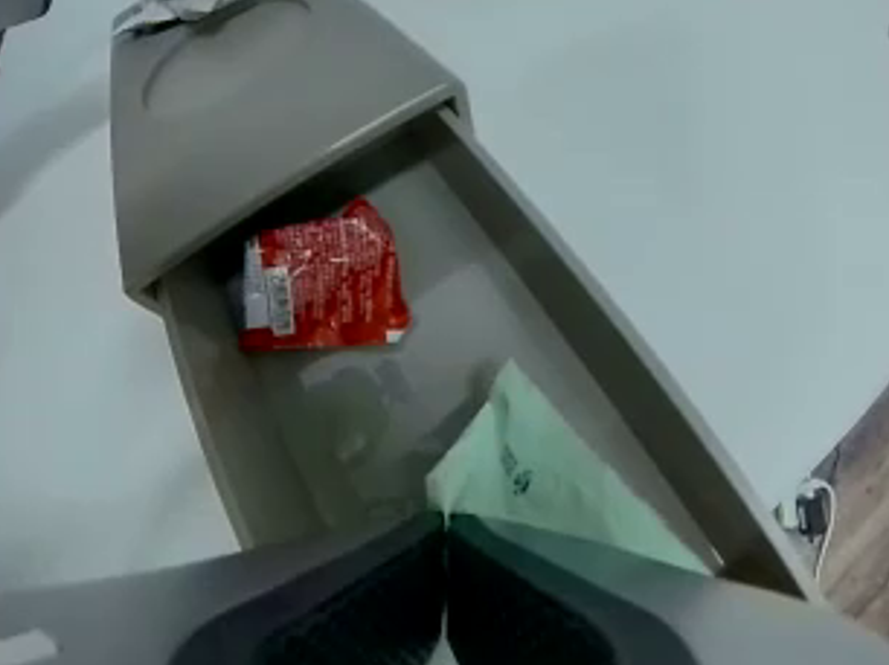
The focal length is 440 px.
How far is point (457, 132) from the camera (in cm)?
13.0
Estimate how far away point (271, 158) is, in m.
0.122
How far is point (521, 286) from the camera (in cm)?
15.7
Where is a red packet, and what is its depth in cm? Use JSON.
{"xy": [318, 283], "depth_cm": 15.3}
